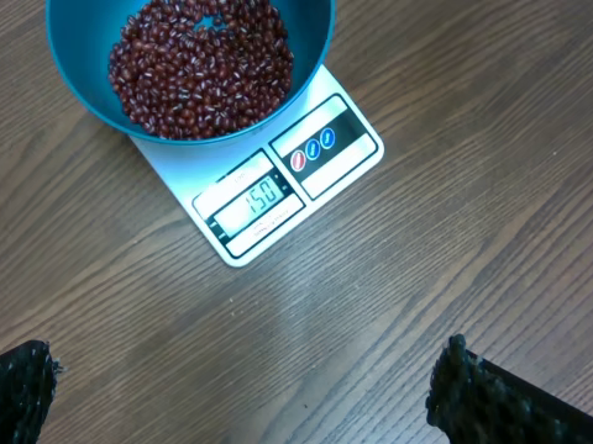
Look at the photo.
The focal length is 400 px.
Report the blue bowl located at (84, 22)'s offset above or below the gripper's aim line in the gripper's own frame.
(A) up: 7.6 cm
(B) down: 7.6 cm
(A)
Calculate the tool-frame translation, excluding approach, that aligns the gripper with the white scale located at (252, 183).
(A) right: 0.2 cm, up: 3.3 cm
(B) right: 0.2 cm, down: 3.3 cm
(B)
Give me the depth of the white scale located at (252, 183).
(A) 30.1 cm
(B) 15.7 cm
(A)
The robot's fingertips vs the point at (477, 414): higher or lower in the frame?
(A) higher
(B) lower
(A)
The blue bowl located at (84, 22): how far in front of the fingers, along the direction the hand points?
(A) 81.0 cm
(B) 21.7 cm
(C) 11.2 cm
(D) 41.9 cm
(B)
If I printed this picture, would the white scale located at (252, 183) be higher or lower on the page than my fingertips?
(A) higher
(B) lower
(A)
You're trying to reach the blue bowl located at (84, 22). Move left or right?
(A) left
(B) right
(A)
